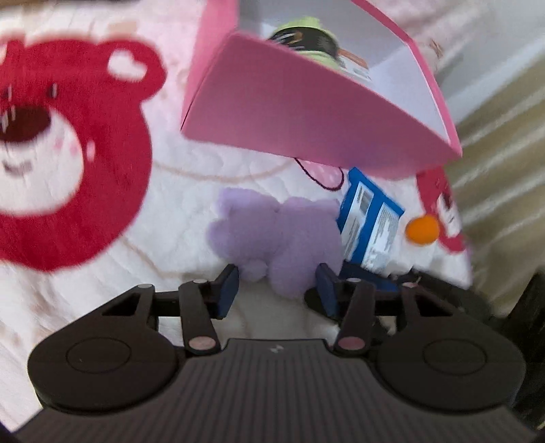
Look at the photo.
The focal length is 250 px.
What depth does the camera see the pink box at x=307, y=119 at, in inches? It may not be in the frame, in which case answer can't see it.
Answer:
6.6 inches.
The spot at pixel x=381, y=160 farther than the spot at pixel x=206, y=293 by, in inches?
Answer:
5.6 inches.
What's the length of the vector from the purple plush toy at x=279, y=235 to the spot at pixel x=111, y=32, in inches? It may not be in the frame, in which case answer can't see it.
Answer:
9.7 inches.
